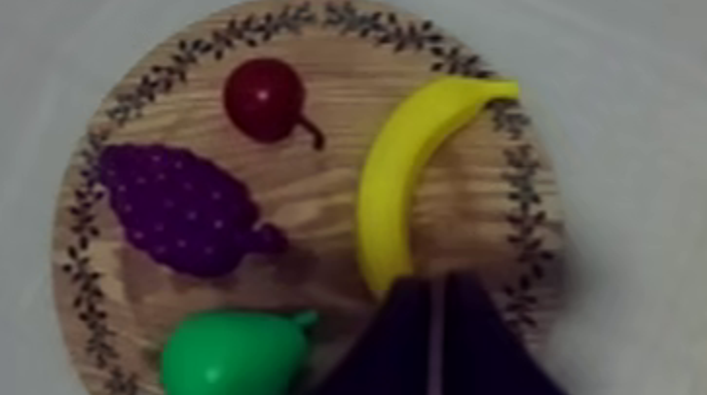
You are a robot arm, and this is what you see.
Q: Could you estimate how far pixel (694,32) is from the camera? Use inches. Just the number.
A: 17.3
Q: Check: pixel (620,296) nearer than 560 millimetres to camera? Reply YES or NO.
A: YES
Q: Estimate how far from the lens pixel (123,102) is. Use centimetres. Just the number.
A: 46.2
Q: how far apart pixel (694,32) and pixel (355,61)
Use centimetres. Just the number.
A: 21.6
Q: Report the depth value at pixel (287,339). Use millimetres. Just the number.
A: 392
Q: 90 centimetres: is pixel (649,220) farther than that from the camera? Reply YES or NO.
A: NO
